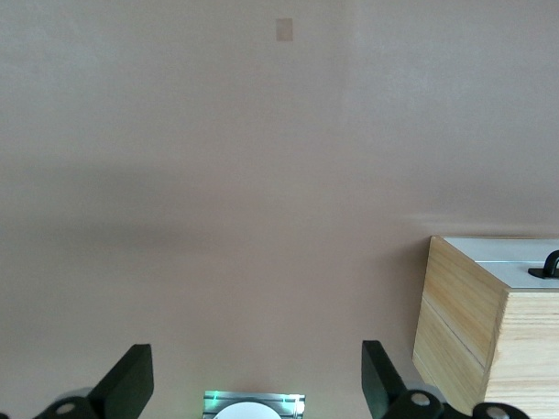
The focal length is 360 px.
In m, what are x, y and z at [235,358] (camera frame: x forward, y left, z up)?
(0.654, 0.083, -0.276)

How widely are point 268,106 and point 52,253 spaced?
1.407ft

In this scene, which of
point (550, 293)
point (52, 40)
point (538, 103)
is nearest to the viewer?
point (550, 293)

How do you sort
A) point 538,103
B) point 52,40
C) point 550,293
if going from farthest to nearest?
1. point 538,103
2. point 52,40
3. point 550,293

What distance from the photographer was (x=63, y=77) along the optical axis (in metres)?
0.52

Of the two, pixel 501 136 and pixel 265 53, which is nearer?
pixel 265 53

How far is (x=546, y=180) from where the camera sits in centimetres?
58.3

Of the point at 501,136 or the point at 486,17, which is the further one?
the point at 501,136

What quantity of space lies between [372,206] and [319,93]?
7.91 inches

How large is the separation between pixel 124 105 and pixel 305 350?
51.8 centimetres

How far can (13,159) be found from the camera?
0.55 m

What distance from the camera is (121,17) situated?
50.0cm

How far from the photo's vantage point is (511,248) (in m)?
0.55

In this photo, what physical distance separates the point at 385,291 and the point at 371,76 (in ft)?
1.18

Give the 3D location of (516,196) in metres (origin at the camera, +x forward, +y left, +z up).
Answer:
(0.589, -0.397, 0.021)

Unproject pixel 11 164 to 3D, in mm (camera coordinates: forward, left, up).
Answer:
(547, 414, 69)

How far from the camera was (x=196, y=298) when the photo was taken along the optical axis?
0.62 meters

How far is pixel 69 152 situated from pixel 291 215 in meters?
0.36

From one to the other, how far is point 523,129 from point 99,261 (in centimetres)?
72.4

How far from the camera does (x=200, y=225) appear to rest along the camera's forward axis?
58.3 centimetres

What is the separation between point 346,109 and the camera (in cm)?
54.3

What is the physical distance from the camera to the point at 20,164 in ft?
1.80
